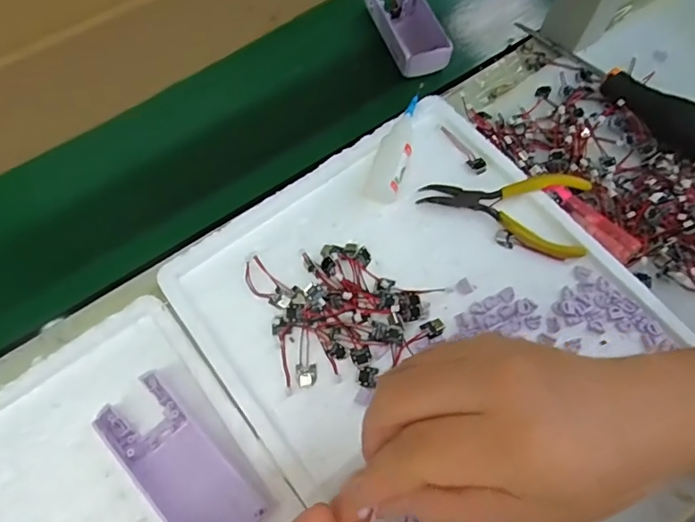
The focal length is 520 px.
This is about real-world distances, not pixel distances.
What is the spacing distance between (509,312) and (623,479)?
16.1 cm

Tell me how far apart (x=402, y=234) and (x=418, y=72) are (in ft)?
0.547

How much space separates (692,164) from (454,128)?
0.189 metres

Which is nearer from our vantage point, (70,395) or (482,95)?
(70,395)

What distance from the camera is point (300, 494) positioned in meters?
0.293

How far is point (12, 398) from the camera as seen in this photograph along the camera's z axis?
1.026ft

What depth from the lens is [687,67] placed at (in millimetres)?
455

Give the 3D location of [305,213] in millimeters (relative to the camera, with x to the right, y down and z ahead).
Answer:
(-30, -34, 370)

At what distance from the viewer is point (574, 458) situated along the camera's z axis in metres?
0.176

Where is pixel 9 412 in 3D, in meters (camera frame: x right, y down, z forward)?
(-0.204, 0.091, 0.312)

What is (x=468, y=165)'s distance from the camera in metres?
0.388

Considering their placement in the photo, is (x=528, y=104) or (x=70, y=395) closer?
(x=70, y=395)

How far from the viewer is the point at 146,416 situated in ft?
1.034

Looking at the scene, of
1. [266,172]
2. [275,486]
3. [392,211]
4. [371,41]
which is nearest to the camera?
[275,486]

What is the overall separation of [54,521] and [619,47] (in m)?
0.561

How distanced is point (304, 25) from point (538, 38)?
0.209 m

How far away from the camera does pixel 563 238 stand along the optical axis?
36.6 centimetres

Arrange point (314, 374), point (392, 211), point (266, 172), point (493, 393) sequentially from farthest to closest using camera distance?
point (266, 172) → point (392, 211) → point (314, 374) → point (493, 393)

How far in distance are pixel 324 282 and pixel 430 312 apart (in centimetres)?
7.2

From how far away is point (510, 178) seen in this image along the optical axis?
378 mm

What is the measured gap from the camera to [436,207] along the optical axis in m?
0.372

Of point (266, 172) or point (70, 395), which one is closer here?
point (70, 395)

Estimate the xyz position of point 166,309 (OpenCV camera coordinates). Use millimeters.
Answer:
(-117, 31, 335)
